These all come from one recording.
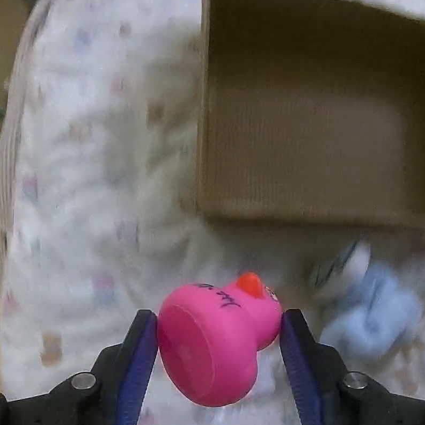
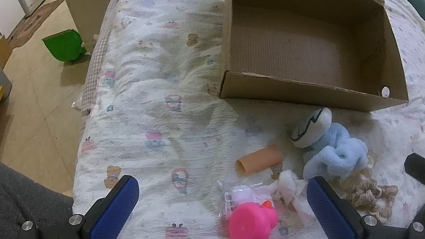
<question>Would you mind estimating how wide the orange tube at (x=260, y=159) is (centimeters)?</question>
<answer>approximately 2.3 centimeters</answer>
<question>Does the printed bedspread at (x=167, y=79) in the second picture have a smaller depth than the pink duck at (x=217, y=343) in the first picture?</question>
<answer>no</answer>
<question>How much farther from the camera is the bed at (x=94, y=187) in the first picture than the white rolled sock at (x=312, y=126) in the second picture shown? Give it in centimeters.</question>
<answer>8.7 centimeters</answer>
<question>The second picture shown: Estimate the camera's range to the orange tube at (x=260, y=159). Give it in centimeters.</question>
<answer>approximately 22.2 centimeters</answer>
